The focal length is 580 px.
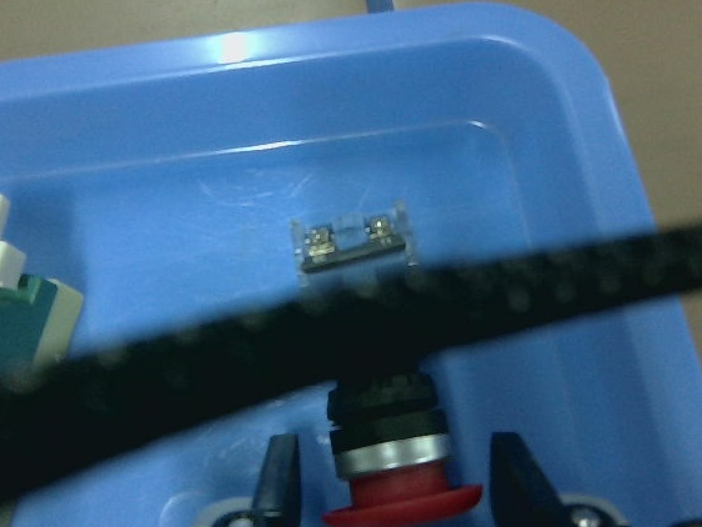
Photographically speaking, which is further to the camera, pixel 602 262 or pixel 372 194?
pixel 372 194

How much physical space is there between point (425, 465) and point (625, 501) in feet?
0.177

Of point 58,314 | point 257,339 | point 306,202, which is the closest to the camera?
point 257,339

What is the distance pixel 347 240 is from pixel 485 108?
72mm

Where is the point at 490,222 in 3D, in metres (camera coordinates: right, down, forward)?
(0.043, -0.013, 0.181)

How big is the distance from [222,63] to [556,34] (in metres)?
0.099

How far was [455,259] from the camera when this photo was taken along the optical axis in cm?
17.7

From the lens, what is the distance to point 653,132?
0.633 feet

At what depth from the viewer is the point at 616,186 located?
6.10 inches

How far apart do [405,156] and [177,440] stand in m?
0.111

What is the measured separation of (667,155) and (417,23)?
9.3 cm

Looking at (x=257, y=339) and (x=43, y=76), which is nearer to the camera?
(x=257, y=339)

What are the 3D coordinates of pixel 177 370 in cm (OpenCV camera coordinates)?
(-2.8, 1.8, 9.5)

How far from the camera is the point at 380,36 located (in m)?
0.173

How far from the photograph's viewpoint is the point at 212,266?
0.595 feet

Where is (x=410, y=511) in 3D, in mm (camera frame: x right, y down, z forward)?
(13, 55, 129)

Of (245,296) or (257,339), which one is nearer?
(257,339)

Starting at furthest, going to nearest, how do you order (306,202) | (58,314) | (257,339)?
(306,202) > (58,314) > (257,339)

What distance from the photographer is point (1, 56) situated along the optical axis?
21.1 centimetres

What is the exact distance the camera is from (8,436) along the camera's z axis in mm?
83

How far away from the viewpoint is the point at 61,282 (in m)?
0.181

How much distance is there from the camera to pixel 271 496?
12.7 centimetres

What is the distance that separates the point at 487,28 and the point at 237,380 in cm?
13.0
